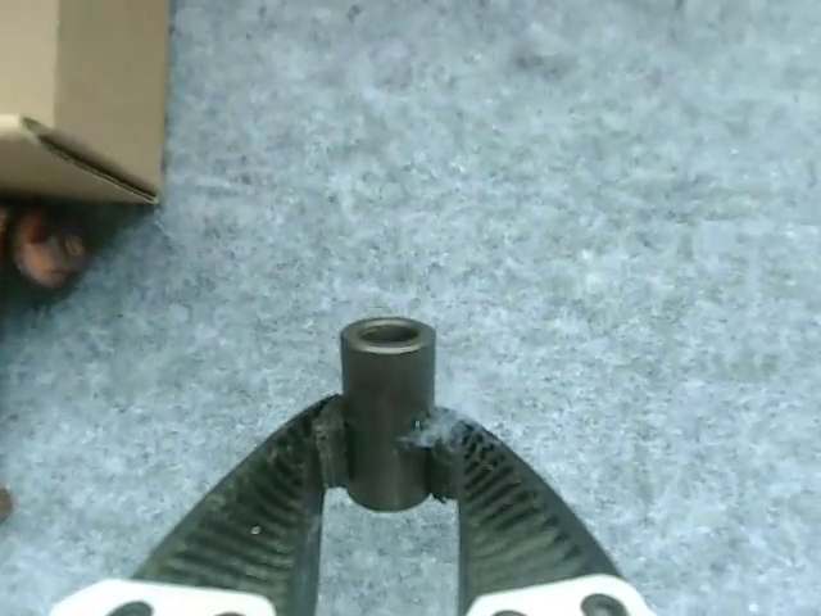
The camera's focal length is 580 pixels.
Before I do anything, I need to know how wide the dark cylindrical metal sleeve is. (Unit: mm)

16 mm

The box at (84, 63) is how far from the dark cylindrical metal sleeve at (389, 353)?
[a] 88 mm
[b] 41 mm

a

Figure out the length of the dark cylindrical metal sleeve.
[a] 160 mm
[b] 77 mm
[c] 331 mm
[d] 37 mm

d

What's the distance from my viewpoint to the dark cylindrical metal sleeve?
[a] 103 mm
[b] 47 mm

a

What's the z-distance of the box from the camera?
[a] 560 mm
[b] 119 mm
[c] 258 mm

b

